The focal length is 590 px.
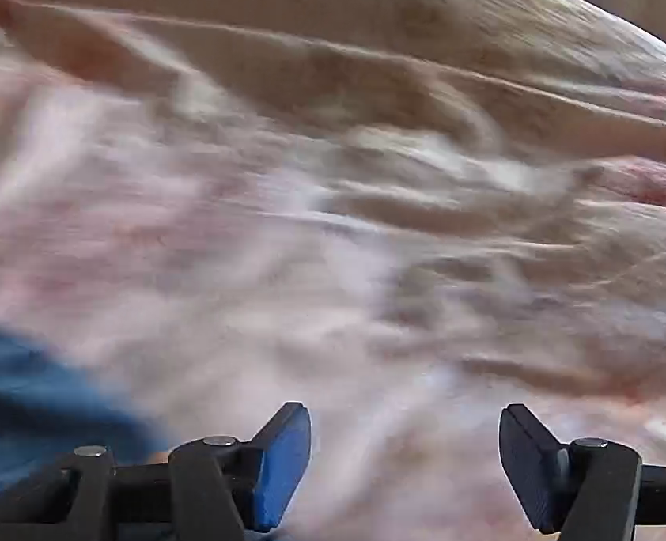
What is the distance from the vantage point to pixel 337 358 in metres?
0.22

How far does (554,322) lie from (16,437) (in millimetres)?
202

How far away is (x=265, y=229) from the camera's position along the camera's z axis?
270 millimetres

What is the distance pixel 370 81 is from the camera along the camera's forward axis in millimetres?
347

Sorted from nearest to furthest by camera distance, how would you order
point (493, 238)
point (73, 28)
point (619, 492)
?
1. point (619, 492)
2. point (493, 238)
3. point (73, 28)

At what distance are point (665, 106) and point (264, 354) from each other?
10.92 inches

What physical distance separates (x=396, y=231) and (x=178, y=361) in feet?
0.38

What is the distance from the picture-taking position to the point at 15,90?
39.2 cm

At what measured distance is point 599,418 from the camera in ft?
0.63

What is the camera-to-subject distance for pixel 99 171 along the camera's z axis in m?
0.31

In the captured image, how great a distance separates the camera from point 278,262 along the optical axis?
25.6 cm

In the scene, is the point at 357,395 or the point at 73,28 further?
the point at 73,28

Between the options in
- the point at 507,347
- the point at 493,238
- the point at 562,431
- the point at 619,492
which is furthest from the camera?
the point at 493,238

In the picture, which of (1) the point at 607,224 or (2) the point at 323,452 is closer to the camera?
(2) the point at 323,452

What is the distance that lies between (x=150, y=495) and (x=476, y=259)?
0.628 ft

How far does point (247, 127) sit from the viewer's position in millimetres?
343

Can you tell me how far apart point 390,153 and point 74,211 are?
0.17 m

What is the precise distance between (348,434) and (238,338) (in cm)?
5.8

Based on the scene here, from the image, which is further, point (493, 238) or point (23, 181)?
point (23, 181)

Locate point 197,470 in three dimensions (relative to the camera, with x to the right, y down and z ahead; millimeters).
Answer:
(-21, 30, 84)

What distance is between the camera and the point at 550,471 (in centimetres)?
9.0

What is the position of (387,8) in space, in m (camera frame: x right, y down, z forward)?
(0.035, -0.185, 0.389)

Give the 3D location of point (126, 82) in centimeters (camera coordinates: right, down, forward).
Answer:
(-15.4, -13.6, 40.0)
